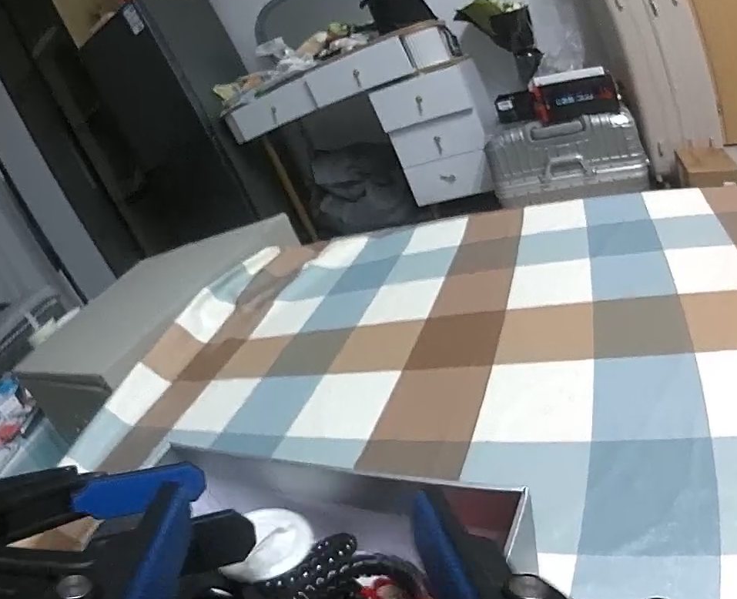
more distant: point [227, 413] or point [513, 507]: Point [227, 413].
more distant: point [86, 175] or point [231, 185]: Point [86, 175].
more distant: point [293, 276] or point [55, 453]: Point [55, 453].
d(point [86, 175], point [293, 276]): 242.2 centimeters.
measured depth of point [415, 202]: 185.5 centimeters.
